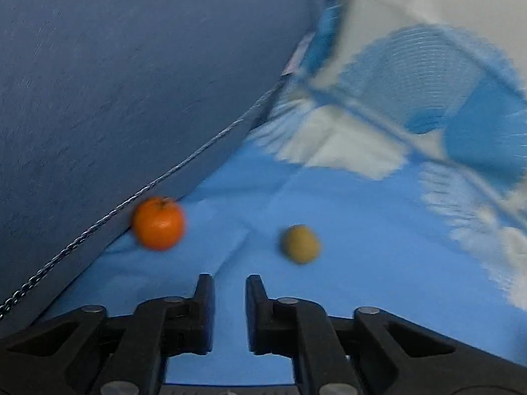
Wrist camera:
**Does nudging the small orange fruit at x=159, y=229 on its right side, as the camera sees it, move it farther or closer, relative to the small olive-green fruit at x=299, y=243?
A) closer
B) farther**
B

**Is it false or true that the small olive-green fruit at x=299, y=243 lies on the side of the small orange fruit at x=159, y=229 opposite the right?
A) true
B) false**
B

